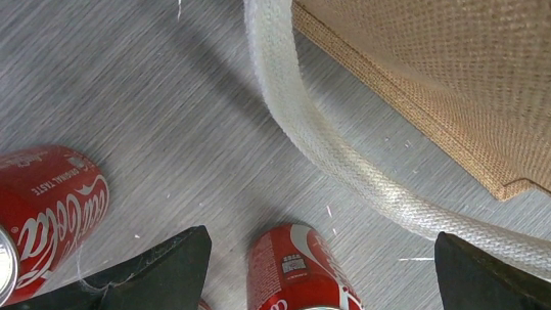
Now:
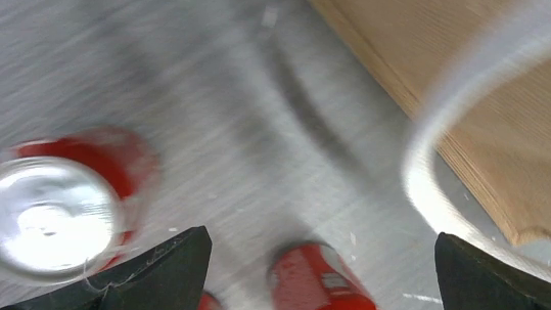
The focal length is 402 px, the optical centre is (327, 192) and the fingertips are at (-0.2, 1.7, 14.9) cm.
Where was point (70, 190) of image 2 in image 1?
out of view
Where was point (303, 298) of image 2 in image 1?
[261, 287]
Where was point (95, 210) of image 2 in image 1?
out of view
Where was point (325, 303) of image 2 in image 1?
[280, 290]
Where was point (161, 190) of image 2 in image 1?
[114, 199]
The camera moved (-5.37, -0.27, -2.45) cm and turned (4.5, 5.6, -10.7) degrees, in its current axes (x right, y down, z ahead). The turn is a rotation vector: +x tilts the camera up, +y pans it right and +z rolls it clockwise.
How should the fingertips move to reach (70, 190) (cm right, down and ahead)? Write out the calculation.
Match in image 1: out of view, so can't triangulate
Depth ≈ 15.7 cm
Right of the camera ≈ -10.2 cm
Down from the camera ≈ -0.1 cm
From the fingertips = (right, down, depth) − fingertips = (-10.2, -0.1, 15.7) − (-0.2, 1.7, 14.9) = (-10.0, -1.8, 0.8) cm
Between the fingers? no
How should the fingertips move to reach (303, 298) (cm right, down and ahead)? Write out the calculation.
Match in image 1: (261, 287)
Lens distortion: small
Corrected for the turn = (261, 287) rotated by (-4.5, -5.6, 10.7) degrees = (198, 305)
Disparity in x = 198 − 303 = -105 px
Pixels from centre = 198 − 327 = -129 px
Depth = (focal length × move right − pixels from centre × move ahead) ÷ disparity = (402 × (-5.37) − (-129) × (-2.45)) ÷ (-105) = (-2158.74 − 316.05) ÷ (-105) = -2474.79 ÷ (-105) = 23.6 cm
Right of the camera = (x − centre x) × depth ÷ focal length = (303 − 327) × 23.6 ÷ 402 = -1.4 cm
Down from the camera = (y − centre y) × depth ÷ focal length = (298 − 192) × 23.6 ÷ 402 = 6.2 cm
From the fingertips = (right, down, depth) − fingertips = (-1.4, 6.2, 23.6) − (-0.2, 1.7, 14.9) = (-1.2, 4.5, 8.7) cm
Between the fingers? no
